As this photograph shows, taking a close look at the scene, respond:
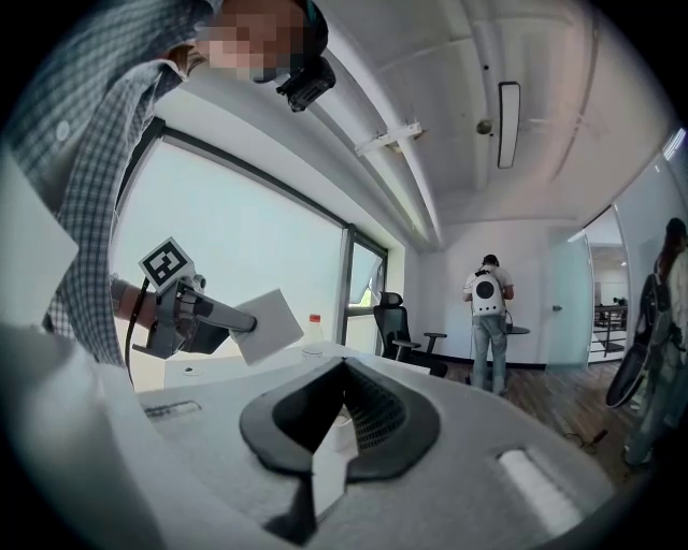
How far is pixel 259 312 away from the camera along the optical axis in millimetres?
230

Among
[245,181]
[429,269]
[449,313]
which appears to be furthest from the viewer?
[429,269]

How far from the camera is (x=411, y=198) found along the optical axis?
1.408 meters

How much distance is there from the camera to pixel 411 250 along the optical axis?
248.0 cm

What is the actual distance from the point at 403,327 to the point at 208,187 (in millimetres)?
2046

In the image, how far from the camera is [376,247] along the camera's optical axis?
2.063 meters

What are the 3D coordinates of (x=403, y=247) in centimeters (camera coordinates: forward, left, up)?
(218.3, -79.8, 37.6)

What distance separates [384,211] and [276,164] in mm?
1168

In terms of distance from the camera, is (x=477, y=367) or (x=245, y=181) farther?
(x=477, y=367)

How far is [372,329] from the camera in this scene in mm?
2255

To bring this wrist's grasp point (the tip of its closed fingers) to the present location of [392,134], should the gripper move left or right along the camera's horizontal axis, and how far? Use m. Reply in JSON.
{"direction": "right", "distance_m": 0.273}

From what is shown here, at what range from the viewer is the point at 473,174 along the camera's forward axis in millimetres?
2159

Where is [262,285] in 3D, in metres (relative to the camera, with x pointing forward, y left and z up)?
(1.014, 0.559, -0.072)

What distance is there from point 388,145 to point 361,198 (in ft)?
1.527

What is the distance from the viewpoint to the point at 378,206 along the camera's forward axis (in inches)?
61.21

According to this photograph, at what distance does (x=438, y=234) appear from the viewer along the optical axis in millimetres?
2119

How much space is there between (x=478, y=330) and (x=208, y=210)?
8.594 feet

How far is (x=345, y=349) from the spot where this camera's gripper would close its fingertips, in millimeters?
839

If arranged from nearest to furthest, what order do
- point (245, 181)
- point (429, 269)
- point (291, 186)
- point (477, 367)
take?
point (245, 181) → point (291, 186) → point (477, 367) → point (429, 269)

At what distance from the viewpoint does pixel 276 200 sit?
3.520 feet

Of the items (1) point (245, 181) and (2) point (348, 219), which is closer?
(1) point (245, 181)

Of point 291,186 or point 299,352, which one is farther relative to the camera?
point 291,186

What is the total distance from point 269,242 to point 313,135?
76.0cm

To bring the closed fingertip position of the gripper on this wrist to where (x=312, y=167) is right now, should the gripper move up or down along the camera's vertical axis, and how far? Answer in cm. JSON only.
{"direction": "up", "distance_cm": 68.7}

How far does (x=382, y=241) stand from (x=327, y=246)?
838mm

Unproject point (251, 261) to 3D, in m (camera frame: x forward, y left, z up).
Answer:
(0.950, 0.610, 0.082)

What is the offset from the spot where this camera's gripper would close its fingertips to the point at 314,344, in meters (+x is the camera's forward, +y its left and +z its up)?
(0.303, 0.079, -0.134)
